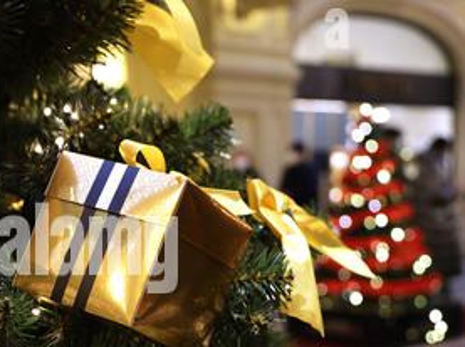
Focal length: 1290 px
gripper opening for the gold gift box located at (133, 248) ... 9 centimetres.
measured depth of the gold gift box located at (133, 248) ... 72 centimetres.
